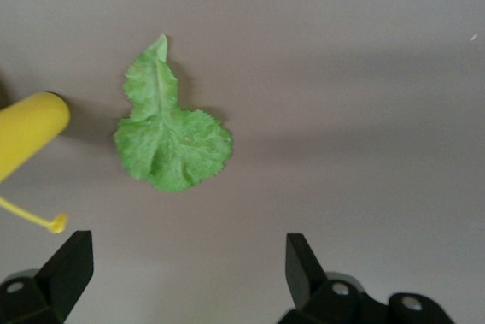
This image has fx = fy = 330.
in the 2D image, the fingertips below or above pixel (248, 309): above
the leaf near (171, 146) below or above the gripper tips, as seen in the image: above
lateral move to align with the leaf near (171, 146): 3.3 centimetres to the left
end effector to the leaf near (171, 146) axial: 19.5 centimetres
